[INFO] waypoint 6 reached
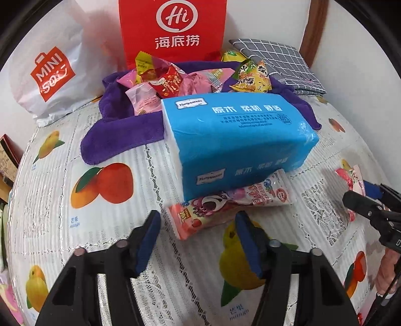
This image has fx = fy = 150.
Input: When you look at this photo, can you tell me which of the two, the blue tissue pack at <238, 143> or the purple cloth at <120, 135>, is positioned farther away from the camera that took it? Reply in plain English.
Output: The purple cloth is deeper.
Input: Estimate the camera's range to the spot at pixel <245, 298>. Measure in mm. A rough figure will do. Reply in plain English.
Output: The depth is 89 mm.
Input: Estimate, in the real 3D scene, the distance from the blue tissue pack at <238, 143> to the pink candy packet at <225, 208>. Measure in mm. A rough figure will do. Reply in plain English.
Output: Just about 49 mm.
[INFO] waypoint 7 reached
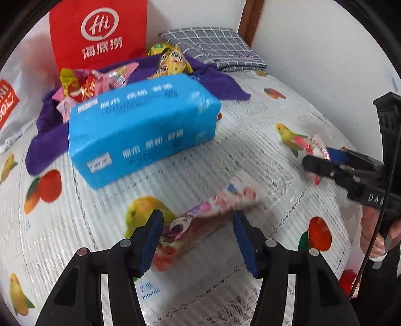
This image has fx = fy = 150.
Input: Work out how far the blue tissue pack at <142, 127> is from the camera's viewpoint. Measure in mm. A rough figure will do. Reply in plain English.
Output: It's 119 mm away.
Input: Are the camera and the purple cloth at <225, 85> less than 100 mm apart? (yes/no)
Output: No.
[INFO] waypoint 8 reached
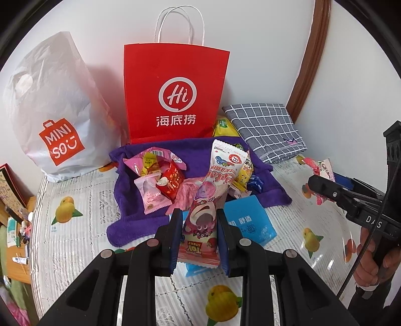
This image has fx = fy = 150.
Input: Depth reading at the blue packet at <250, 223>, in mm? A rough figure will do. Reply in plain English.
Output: I'd estimate 216 mm.
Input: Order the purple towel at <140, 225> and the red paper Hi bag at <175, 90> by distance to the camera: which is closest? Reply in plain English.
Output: The purple towel, by the look of it.
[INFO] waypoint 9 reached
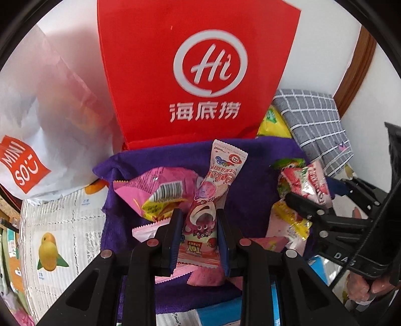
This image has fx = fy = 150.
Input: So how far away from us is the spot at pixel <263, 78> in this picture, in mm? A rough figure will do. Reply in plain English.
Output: About 159 mm from the camera.
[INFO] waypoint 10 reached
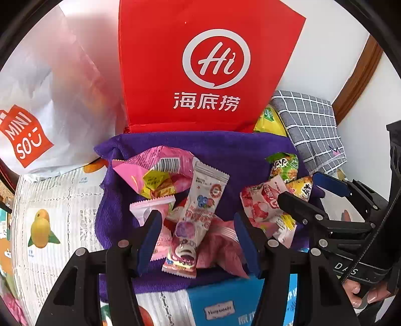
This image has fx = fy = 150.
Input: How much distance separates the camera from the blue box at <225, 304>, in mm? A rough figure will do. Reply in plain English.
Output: 98 mm from the camera.
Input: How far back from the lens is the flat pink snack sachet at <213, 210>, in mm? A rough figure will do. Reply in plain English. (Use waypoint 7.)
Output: The flat pink snack sachet at <213, 210> sits about 134 mm away.
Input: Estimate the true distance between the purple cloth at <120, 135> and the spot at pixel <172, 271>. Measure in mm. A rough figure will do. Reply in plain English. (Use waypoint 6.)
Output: Just about 146 mm.
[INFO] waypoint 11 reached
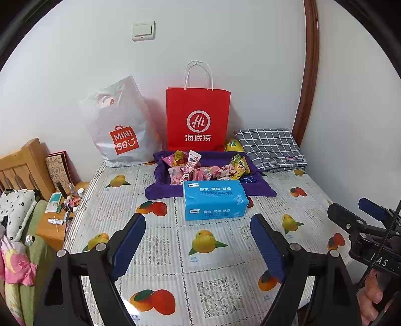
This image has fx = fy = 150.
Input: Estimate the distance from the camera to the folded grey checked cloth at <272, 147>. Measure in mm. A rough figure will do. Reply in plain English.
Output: Depth: 644 mm.
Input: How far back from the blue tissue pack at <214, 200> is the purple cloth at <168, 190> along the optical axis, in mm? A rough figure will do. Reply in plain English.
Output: Roughly 71 mm.
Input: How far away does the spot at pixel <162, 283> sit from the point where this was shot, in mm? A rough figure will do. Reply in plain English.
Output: The depth is 229 mm.
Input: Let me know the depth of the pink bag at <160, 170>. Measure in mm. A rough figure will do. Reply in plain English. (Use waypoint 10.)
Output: 136 mm, roughly.
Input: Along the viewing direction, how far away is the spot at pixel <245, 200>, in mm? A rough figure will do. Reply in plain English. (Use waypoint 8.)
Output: Depth: 248 mm.
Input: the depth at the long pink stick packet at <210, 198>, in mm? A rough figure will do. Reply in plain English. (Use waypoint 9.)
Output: It's about 117 mm away.
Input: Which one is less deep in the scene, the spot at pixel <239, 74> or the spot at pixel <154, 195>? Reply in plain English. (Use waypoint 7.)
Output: I'd say the spot at pixel <154, 195>.
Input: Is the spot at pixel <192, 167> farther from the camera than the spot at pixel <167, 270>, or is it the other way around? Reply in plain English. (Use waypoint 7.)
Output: The spot at pixel <192, 167> lies farther out.
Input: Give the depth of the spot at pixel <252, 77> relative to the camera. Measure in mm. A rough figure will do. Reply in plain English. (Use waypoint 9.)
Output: 155 mm.
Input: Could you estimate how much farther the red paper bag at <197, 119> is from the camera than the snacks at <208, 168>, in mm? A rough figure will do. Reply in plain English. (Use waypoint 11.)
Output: 82 mm.
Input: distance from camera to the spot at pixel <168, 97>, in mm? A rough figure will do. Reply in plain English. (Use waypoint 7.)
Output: 132 mm or so.
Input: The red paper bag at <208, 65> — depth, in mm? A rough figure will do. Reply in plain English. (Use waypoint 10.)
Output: Maybe 148 mm.
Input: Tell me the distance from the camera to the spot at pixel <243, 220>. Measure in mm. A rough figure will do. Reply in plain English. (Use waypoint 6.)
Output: 97 mm, roughly.
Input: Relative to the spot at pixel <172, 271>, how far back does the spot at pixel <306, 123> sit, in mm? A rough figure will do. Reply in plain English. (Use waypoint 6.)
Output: Roughly 24 mm.
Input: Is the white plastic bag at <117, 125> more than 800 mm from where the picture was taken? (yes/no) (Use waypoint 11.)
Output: No.
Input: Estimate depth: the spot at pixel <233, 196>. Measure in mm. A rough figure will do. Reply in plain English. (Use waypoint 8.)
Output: Approximately 308 mm.
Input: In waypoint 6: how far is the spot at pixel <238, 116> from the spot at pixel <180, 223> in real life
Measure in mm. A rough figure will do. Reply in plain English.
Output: I'd say 98 mm.
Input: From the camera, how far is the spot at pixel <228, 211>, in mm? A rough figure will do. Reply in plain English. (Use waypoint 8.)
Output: It's roughly 226 mm from the lens.
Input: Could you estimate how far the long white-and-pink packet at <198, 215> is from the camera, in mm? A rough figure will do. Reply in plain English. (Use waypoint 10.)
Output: About 139 mm from the camera.
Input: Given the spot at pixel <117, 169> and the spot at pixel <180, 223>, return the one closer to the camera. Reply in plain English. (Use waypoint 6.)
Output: The spot at pixel <180, 223>, by the look of it.
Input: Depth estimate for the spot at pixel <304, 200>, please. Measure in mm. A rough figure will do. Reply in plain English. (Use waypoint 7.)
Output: Its depth is about 155 mm.
